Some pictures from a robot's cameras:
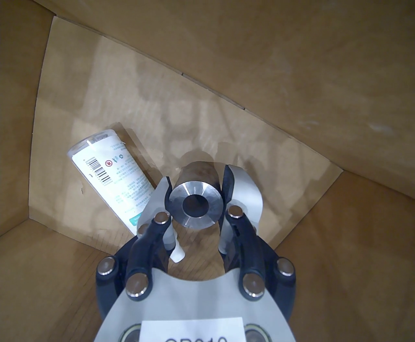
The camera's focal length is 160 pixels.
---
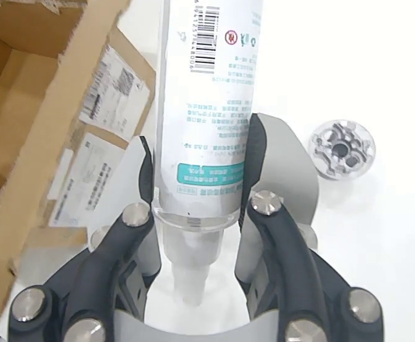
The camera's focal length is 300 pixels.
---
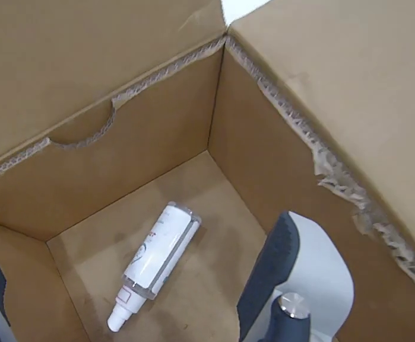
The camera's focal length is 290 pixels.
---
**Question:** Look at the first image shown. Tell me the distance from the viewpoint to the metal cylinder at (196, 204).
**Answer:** approx. 4.1 inches

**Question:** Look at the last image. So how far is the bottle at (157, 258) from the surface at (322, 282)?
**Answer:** approx. 7.8 inches

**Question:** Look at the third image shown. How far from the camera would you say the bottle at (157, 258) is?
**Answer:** approx. 10.2 inches

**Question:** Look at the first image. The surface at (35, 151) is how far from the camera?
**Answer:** approx. 5.8 inches

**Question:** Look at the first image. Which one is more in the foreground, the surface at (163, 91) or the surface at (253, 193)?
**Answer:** the surface at (253, 193)

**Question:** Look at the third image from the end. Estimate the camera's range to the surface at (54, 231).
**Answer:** approx. 7.0 inches

